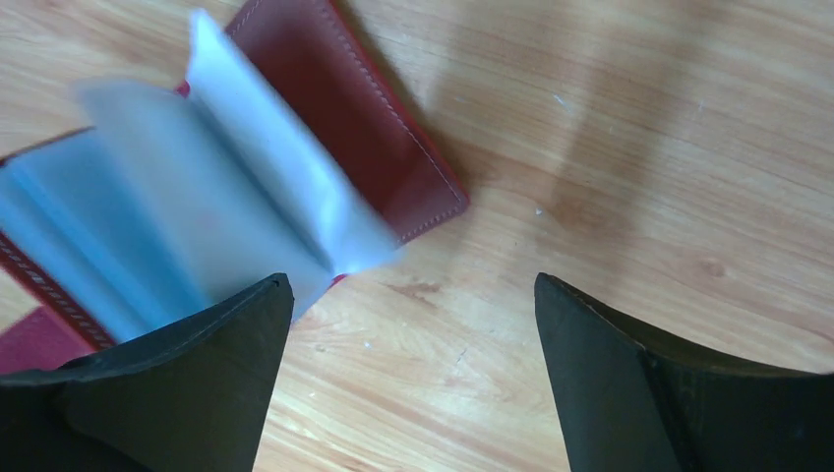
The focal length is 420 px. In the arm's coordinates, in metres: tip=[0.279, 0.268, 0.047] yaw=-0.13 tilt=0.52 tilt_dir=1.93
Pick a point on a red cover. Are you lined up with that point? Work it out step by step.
Red cover: at (290, 33)
Where the gripper would land: (418, 248)
Error right in the picture ≈ -0.045 m
Error up in the picture ≈ 0.082 m
Picture right, in the arm's axes = (cos(yaw), sin(yaw)) = (cos(-0.13), sin(-0.13)) = (0.992, -0.130)
Picture up, in the arm's axes = (-sin(yaw), cos(yaw)) = (0.130, 0.992)
Move = error right × picture right + error up × picture up = -0.045 × (0.992, -0.130) + 0.082 × (0.130, 0.992) = (-0.034, 0.087) m
New position = tip + move = (0.279, 0.268) + (-0.034, 0.087) = (0.245, 0.355) m
Distance to move = √((-0.034)² + 0.087²) = 0.093 m
Lined up (within 0.02 m)? 0.093 ≥ 0.02, so no
